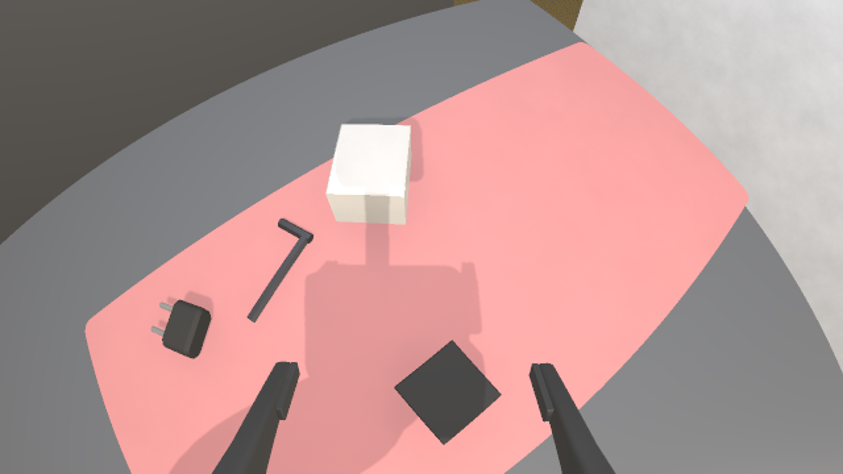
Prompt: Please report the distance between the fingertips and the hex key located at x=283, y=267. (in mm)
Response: approximately 159 mm

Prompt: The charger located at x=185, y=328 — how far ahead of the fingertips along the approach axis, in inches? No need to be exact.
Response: approximately 3 in

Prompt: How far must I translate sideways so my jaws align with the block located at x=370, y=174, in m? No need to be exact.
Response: left by 0.03 m

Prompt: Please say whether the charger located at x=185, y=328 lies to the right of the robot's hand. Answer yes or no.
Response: no

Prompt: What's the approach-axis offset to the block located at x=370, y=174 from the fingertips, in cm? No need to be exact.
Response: approximately 15 cm

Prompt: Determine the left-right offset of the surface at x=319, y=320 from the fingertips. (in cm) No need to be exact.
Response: left by 6 cm

